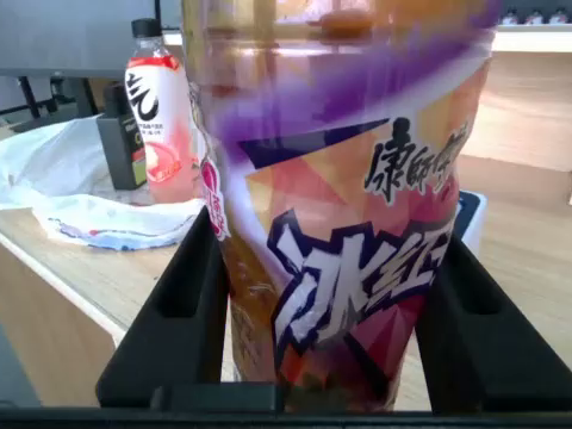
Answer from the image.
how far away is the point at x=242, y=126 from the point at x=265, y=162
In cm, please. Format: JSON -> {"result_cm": 0.7}
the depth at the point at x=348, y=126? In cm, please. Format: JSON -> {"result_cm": 6.5}
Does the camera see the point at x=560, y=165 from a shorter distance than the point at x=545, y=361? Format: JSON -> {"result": false}
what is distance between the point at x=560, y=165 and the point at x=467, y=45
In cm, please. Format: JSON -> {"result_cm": 50.8}
